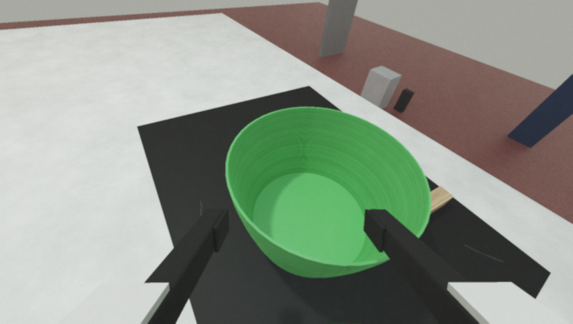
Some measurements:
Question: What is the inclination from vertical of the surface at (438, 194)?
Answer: Around 90 degrees.

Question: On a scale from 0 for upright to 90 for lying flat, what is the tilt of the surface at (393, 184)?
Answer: Around 11 degrees.

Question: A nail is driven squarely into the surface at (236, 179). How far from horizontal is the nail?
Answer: Around 10 degrees.

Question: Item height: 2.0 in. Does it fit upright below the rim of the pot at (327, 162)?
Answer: Yes.

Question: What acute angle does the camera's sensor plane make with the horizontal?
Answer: Around 44 degrees.

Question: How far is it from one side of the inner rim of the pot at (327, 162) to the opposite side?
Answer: Around 7.9 in.

